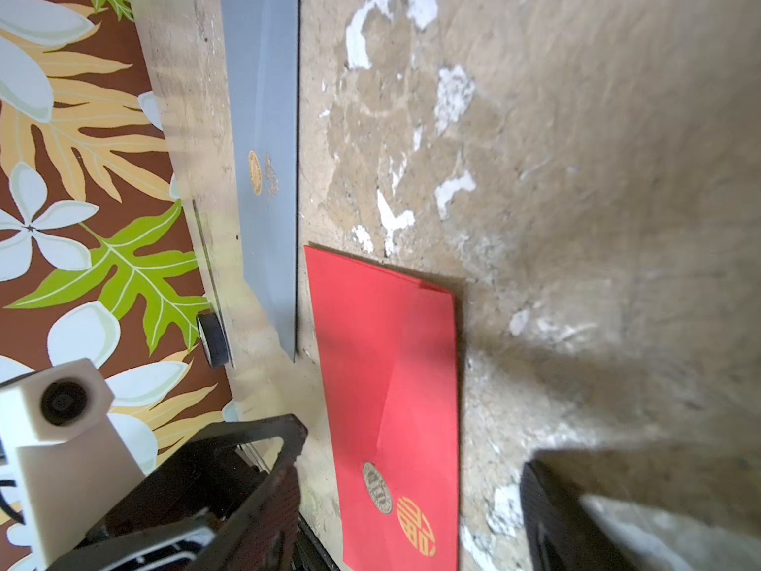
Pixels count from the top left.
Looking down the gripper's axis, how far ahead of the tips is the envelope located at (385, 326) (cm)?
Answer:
Approx. 4.5 cm.
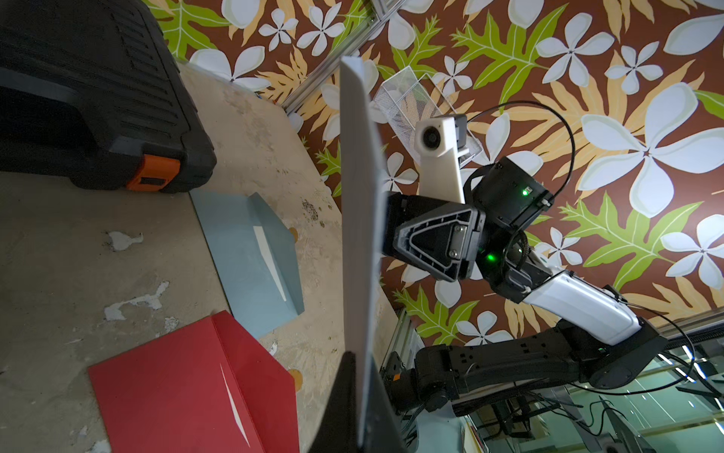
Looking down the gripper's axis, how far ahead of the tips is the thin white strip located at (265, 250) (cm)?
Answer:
Approx. 30.4 cm.
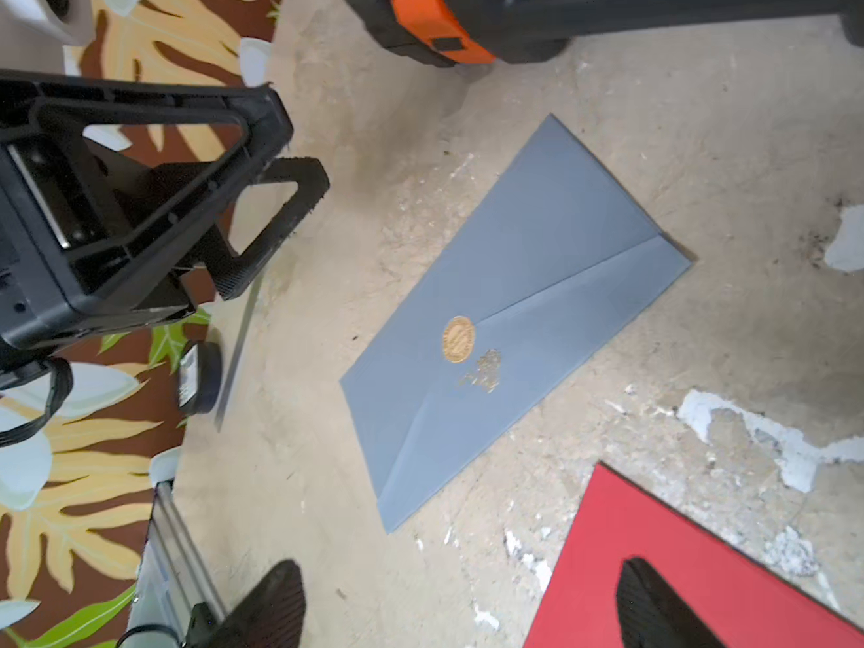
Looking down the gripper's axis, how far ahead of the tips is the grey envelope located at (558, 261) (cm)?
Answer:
Approx. 14.5 cm.
